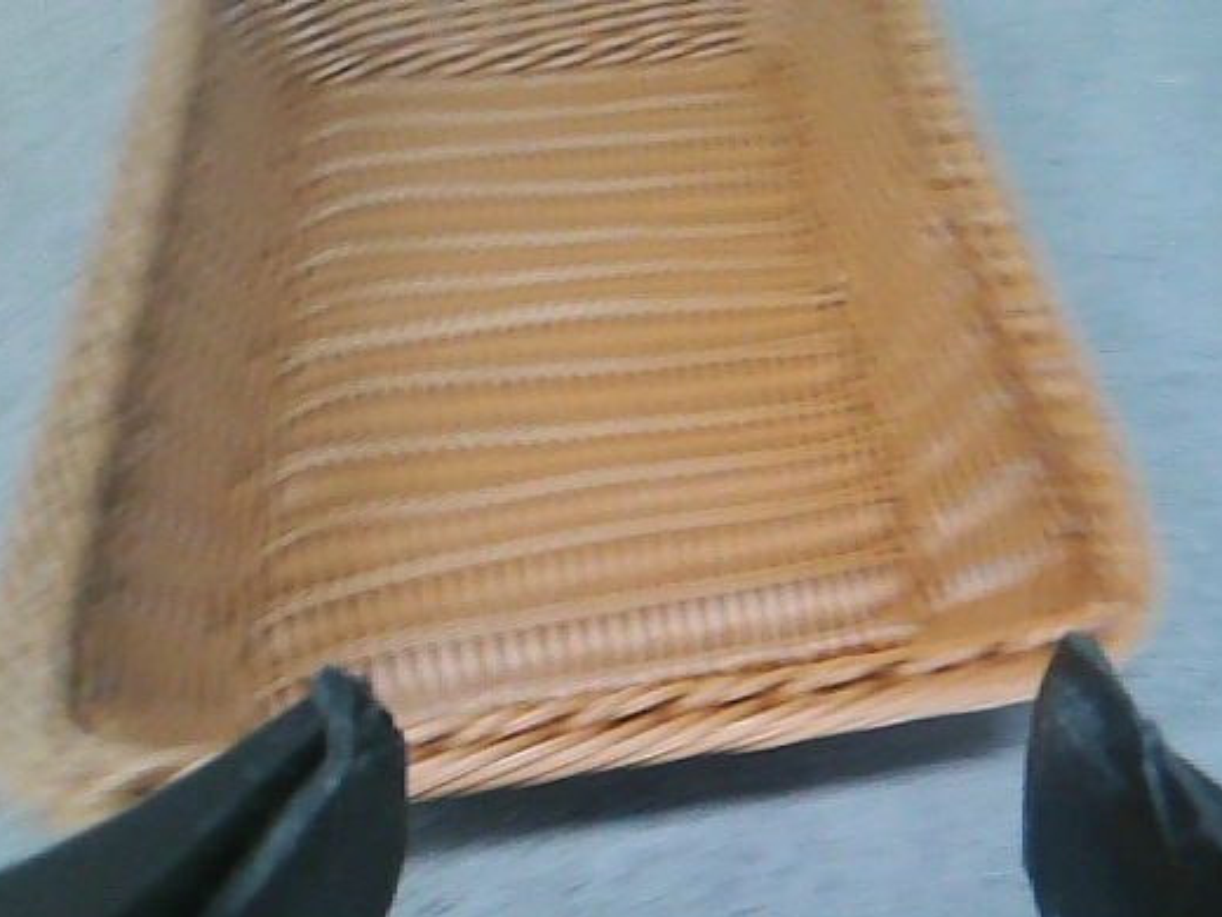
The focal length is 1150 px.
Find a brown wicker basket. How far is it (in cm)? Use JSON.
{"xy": [588, 370], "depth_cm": 35.2}
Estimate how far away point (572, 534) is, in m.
0.315
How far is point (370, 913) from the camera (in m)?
0.104
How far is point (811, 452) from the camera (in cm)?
33.6
